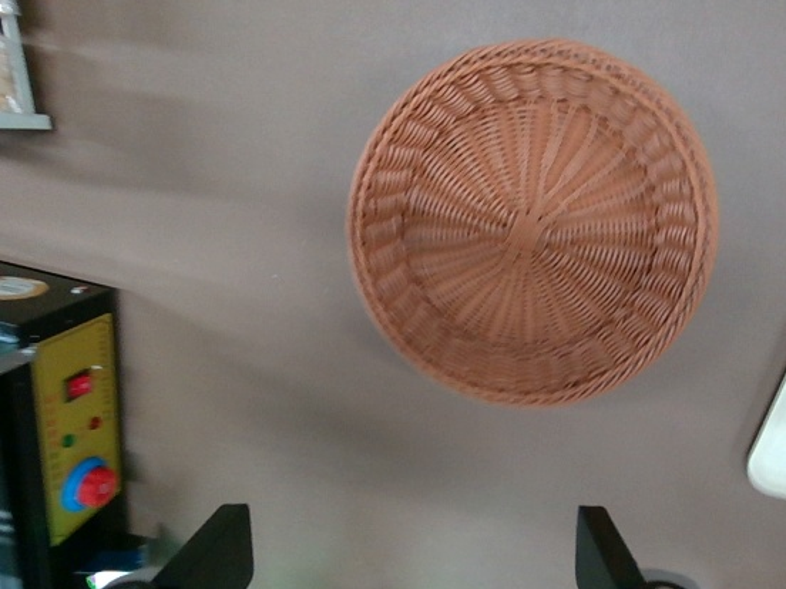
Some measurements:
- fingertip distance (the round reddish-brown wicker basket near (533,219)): 35 centimeters.
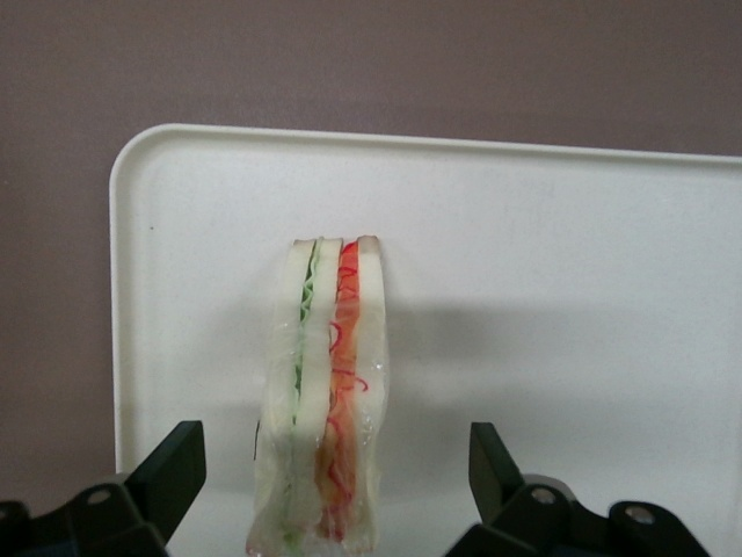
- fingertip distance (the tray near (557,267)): 16 centimeters.
